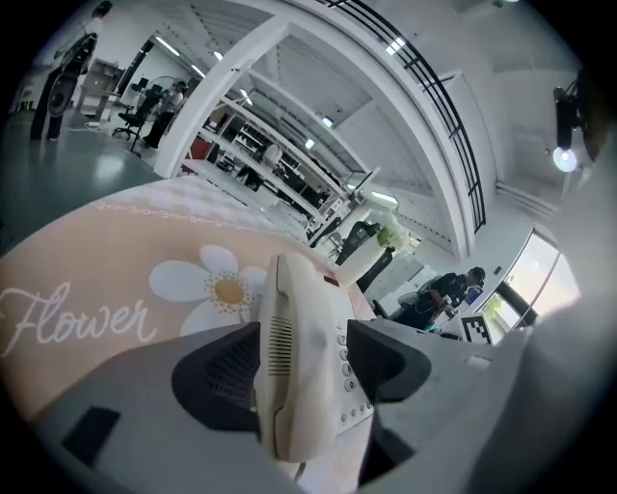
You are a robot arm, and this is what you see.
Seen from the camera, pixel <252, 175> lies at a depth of 2.11 m.
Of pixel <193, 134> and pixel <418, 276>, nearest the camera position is pixel <193, 134>.
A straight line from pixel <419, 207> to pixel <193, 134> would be 4.43 m long.
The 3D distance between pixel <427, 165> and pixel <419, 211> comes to 2.07 m.
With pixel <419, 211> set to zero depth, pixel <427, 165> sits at -1.64 m.
